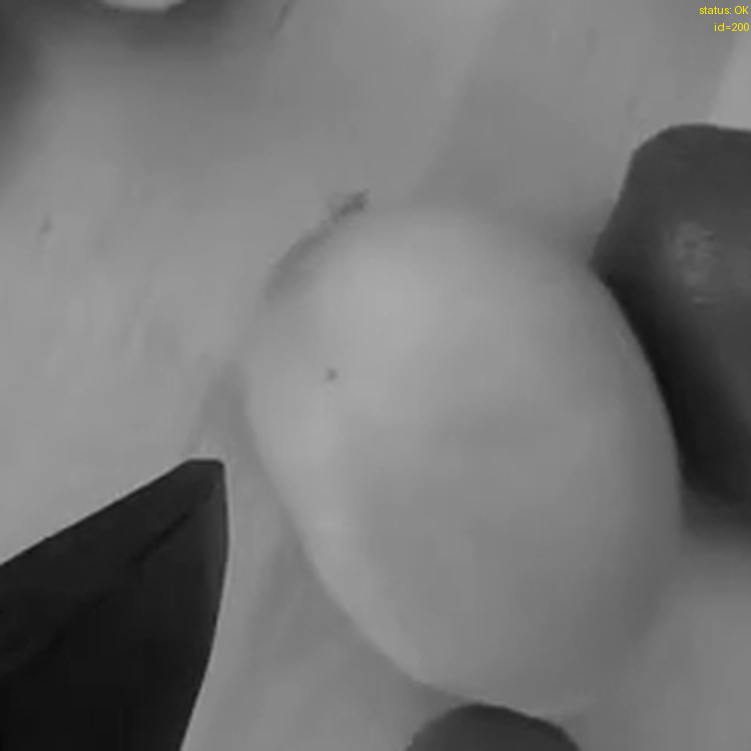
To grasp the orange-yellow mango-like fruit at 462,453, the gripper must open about 5 centimeters.
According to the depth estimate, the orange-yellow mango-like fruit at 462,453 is 12 centimeters from the camera.
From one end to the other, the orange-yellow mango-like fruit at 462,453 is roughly 8 centimeters.
